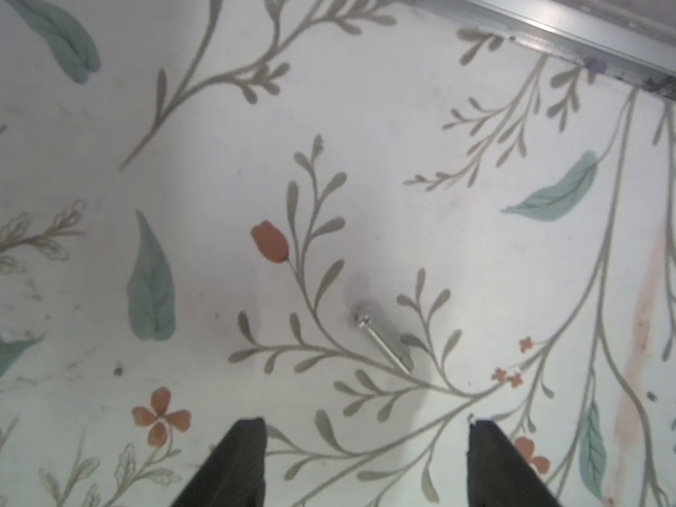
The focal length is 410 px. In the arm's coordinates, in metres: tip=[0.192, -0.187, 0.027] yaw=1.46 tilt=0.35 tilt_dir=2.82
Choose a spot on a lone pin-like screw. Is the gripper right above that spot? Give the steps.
Lone pin-like screw: pixel (378, 334)
Spot straight below the gripper: (360, 395)
Error right in the image ≈ 0.005 m
Error up in the image ≈ 0.017 m
Image right, in the arm's axes = (cos(yaw), sin(yaw)) = (cos(1.46), sin(1.46)) = (0.111, 0.994)
Image up, in the arm's axes = (-sin(yaw), cos(yaw)) = (-0.994, 0.111)
Move = error right × image right + error up × image up = 0.005 × (0.111, 0.994) + 0.017 × (-0.994, 0.111) = (-0.016, 0.007) m
New position = tip + move = (0.192, -0.187) + (-0.016, 0.007) = (0.176, -0.180) m
Distance to move = √((-0.016)² + 0.007²) = 0.017 m
Lined up (within 0.02 m)? 0.017 < 0.02, so yes
